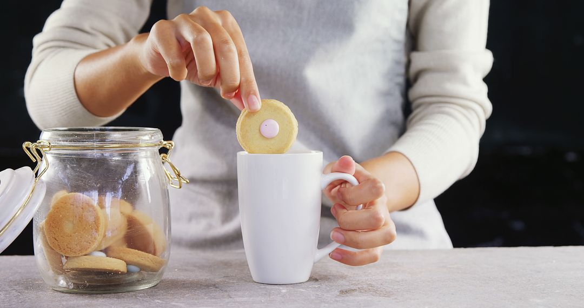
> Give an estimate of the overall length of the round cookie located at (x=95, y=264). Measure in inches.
2.1 inches
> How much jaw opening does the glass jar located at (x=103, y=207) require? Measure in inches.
4.7 inches
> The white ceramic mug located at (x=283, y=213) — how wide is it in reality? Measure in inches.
4.6 inches
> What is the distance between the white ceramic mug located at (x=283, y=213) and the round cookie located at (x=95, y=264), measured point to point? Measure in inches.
7.2 inches
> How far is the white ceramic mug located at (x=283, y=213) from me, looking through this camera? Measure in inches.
34.4 inches
